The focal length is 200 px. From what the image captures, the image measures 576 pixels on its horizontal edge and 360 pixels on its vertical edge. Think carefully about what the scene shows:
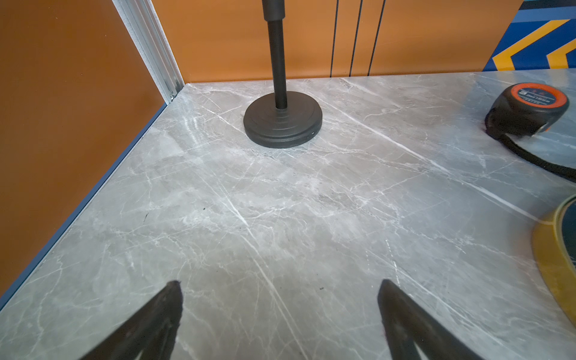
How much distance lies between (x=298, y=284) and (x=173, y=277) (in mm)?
103

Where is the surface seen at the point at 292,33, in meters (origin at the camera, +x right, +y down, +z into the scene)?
(0.018, -0.242, 0.365)

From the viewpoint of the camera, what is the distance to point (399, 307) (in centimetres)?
8.2

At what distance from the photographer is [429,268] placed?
6.15 inches

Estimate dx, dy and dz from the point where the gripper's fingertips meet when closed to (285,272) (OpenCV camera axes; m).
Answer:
(0.003, 0.022, 0.067)

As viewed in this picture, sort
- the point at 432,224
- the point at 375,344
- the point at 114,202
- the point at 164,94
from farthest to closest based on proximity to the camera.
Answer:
the point at 164,94
the point at 114,202
the point at 432,224
the point at 375,344

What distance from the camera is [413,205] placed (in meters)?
0.191

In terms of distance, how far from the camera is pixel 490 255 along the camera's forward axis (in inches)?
6.23

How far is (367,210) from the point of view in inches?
7.55

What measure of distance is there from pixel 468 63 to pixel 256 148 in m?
0.422

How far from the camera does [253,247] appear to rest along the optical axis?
178mm

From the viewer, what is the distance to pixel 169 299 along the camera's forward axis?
0.080 m

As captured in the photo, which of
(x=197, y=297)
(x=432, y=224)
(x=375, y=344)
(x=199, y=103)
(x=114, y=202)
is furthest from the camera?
(x=199, y=103)

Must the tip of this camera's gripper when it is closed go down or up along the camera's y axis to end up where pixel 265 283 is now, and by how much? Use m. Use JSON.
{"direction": "down", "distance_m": 0.028}

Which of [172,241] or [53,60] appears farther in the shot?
[53,60]

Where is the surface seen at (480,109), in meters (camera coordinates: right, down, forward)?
(0.270, -0.086, 0.274)

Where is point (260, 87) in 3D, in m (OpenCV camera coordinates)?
(-0.038, -0.151, 0.365)

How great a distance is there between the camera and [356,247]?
17.1 cm

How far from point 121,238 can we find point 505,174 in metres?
0.386

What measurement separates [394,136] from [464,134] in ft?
0.268

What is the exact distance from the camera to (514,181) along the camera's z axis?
0.651 feet

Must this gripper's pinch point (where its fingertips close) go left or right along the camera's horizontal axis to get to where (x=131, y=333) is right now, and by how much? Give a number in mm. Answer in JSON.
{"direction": "left", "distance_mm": 46}

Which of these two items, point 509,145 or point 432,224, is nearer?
point 432,224

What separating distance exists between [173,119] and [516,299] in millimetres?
414

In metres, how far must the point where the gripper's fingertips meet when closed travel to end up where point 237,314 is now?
0.075

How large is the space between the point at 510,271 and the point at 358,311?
11.8 centimetres

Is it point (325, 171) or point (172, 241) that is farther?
point (325, 171)
